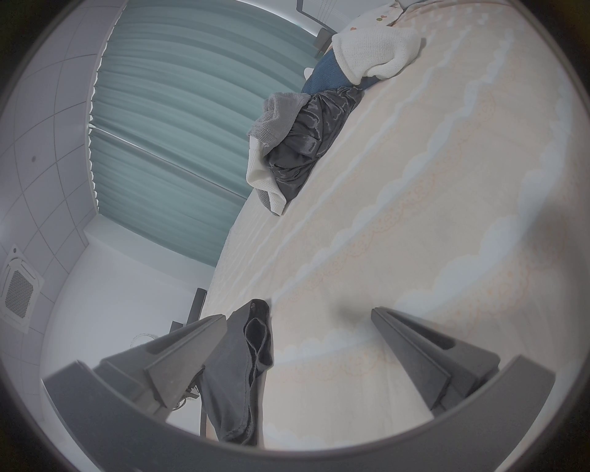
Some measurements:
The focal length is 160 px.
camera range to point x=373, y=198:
12 cm.
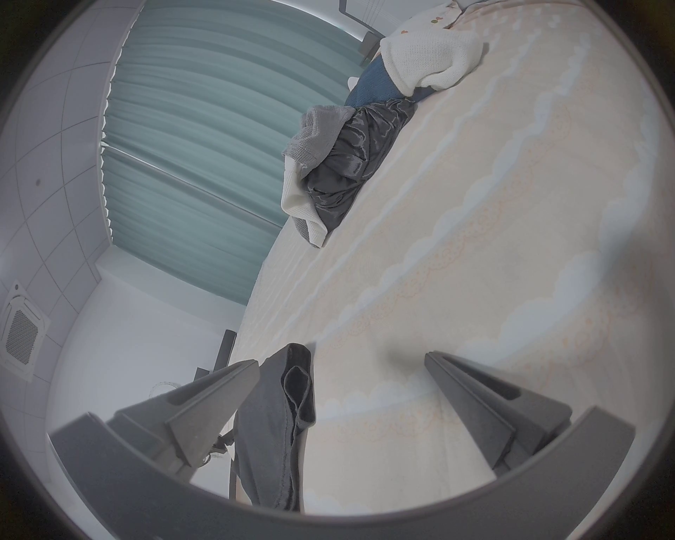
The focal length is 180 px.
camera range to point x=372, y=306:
14 cm.
